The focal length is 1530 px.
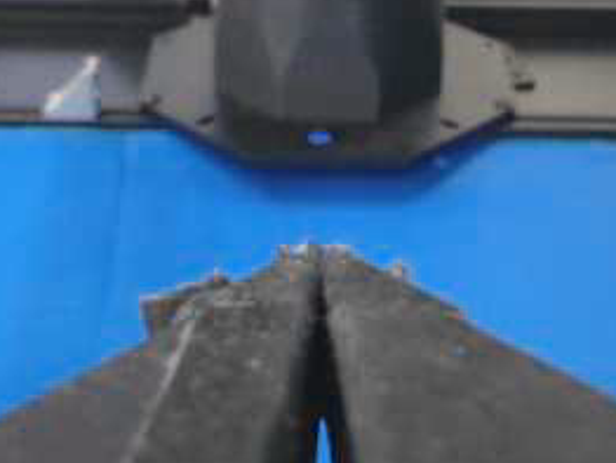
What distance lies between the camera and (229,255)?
62.3cm

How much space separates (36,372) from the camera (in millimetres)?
562

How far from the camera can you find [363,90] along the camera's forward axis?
68.7 cm

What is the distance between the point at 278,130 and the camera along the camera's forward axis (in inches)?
27.01
